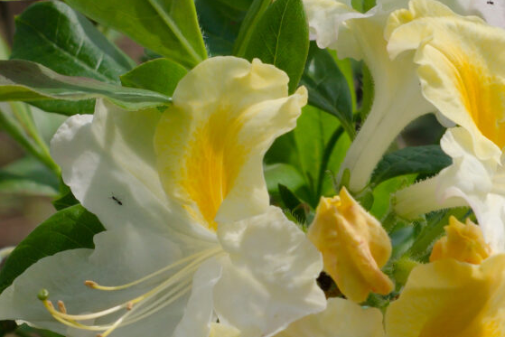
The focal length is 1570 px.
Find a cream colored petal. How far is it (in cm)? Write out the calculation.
Position in the image: (224, 137)
Edge pixels: (192, 217), (255, 60)
Size in pixels = √((255 - 192)² + (217 - 60)²) = 169 px
Physical size ≈ 2.7 cm
Distance from the camera = focal length × physical size / size in pixels = 1570 × 2.7 / 169 = 25.1 cm
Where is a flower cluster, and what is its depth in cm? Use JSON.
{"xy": [386, 329], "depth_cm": 25.0}
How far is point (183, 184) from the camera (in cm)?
25.9
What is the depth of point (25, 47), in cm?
29.8
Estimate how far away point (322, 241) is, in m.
0.24
